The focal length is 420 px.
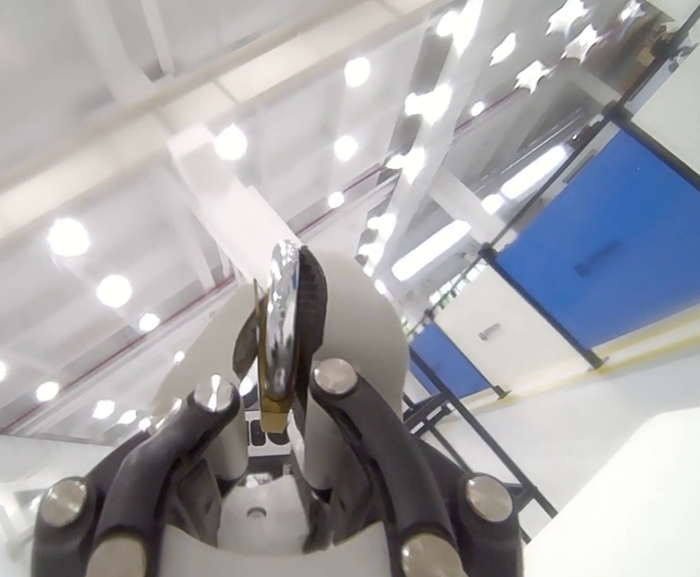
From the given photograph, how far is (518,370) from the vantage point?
12.714 ft

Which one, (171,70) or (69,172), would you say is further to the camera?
(171,70)

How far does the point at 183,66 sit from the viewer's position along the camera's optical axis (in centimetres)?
311.3

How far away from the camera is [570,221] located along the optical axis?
8.934ft

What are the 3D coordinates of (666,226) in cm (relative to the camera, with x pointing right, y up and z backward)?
(162.5, 31.8, -232.5)

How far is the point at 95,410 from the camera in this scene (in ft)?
17.69

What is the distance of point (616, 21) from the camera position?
5.32 meters

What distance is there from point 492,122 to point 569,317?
3.37 metres

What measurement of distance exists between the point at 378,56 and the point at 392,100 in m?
0.66

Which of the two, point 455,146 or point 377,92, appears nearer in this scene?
point 377,92

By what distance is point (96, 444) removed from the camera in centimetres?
581.0

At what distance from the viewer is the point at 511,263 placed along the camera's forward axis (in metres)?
3.32

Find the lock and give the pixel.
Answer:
[281,352]

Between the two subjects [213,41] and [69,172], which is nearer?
[69,172]

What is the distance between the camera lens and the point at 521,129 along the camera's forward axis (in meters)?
6.20

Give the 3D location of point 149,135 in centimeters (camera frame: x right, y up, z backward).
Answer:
(-147.1, 112.8, -285.1)

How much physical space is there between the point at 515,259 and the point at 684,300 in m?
1.03

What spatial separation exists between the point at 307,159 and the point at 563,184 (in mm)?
2649
